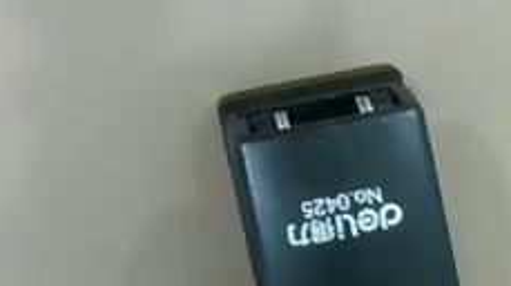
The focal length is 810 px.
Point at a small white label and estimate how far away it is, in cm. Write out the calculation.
Position in the image: (333, 217)
Edges: (285, 229), (396, 203)
Span in pixels = sqrt((396 - 285)**2 + (229 - 203)**2) = 114 px
Actual span ~ 1.6 cm
Depth = focal length * actual span / span in pixels = 810 * 1.6 / 114 = 11.4 cm
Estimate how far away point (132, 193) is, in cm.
14.7
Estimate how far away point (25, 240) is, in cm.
14.7
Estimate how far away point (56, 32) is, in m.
0.137
